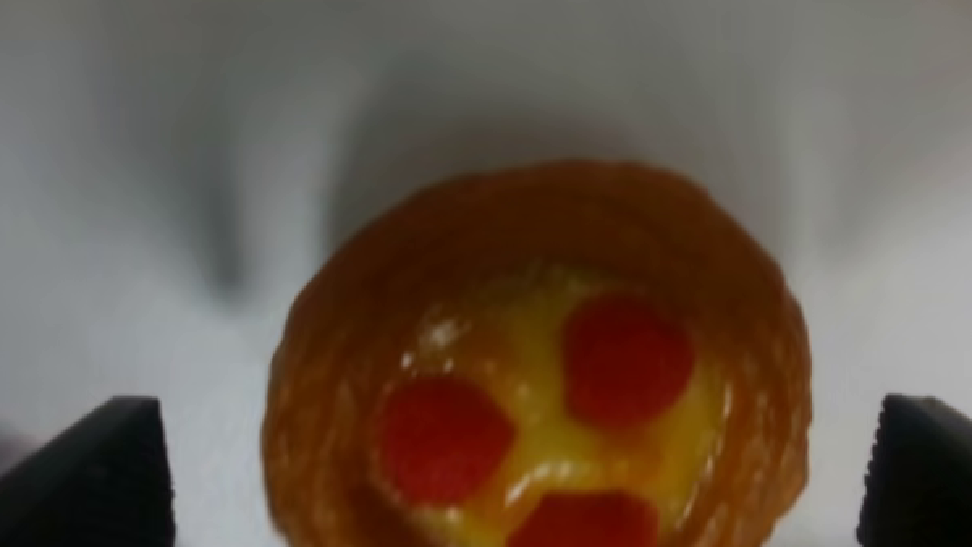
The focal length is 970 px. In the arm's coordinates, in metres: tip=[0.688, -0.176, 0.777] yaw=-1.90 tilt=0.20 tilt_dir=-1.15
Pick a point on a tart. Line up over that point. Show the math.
Tart: pixel (537, 392)
Going straight down, the gripper lands at: (535, 478)
Offset right in the picture ≈ 0.000 m
Offset up in the picture ≈ 0.012 m
Picture right, in the arm's axes = (cos(yaw), sin(yaw)) = (cos(-1.90), sin(-1.90)) = (-0.323, -0.946)
Picture up, in the arm's axes = (-sin(yaw), cos(yaw)) = (0.946, -0.323)
Move = offset right · picture right + offset up · picture up = 0.000 · (-0.323, -0.946) + 0.012 · (0.946, -0.323) = (0.011, -0.004) m
Target = tip + move = (0.688, -0.176) + (0.011, -0.004) = (0.699, -0.180) m
Distance to move = √(0.011² + (-0.004)²) = 0.012 m
Lined up before moving (within 0.02 m)? 0.012 < 0.02, so yes
